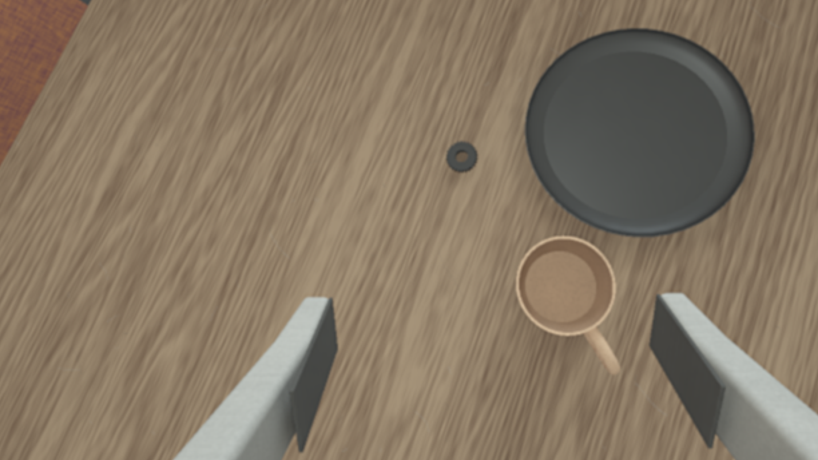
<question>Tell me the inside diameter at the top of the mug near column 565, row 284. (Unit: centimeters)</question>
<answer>7</answer>
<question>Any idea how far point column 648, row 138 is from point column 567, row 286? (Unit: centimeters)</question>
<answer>16</answer>
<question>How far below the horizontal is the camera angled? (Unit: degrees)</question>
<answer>74</answer>
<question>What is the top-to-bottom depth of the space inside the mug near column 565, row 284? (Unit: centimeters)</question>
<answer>7</answer>
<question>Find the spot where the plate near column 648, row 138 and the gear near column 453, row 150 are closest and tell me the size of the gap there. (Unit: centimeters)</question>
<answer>5</answer>
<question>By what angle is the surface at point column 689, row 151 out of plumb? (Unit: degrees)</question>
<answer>90</answer>
